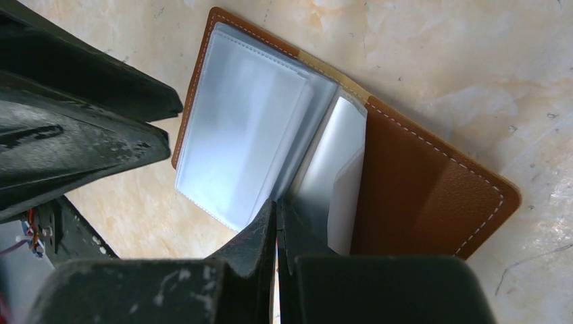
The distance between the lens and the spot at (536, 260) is 0.10 metres.
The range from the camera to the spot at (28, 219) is 0.39 metres.
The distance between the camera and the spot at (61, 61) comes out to 0.11 metres.
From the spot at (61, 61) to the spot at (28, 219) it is 0.39 metres.
